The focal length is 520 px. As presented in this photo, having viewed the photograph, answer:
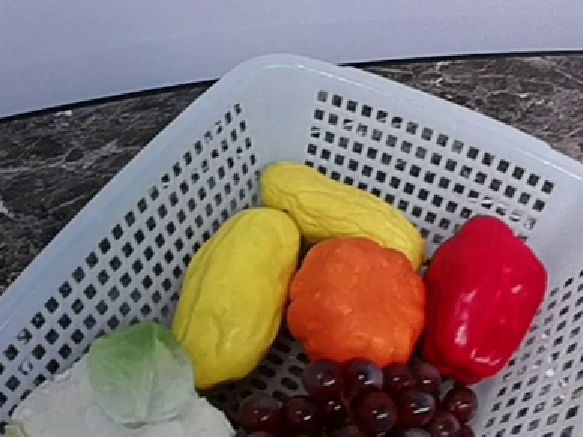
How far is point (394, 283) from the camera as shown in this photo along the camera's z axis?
274 millimetres

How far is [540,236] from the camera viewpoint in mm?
298

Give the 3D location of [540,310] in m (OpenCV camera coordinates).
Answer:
(0.153, 0.055, 0.289)

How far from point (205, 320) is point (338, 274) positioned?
75 mm

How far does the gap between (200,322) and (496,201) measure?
194 mm

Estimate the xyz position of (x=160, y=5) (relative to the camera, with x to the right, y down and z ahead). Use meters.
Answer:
(-0.116, -0.197, 0.435)

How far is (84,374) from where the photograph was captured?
0.21m

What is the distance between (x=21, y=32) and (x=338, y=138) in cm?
31.2

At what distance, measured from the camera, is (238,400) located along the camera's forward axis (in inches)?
11.34

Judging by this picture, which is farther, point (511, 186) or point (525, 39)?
point (525, 39)

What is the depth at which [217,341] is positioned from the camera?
26.4 centimetres

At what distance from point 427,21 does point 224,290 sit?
39.7 cm

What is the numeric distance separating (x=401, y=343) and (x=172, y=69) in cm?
35.8

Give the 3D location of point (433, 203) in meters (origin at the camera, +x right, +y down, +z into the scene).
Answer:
(0.094, -0.010, 0.333)

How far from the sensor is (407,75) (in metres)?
0.50

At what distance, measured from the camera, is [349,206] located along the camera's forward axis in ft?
1.05

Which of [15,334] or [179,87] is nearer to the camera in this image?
[15,334]

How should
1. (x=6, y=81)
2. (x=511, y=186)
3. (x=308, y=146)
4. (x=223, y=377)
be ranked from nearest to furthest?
1. (x=223, y=377)
2. (x=511, y=186)
3. (x=308, y=146)
4. (x=6, y=81)

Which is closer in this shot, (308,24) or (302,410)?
(302,410)

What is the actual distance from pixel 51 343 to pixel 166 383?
6.6 cm

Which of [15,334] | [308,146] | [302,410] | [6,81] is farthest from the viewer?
[6,81]

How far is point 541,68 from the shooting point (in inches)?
21.00

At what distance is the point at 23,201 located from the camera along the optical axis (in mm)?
382
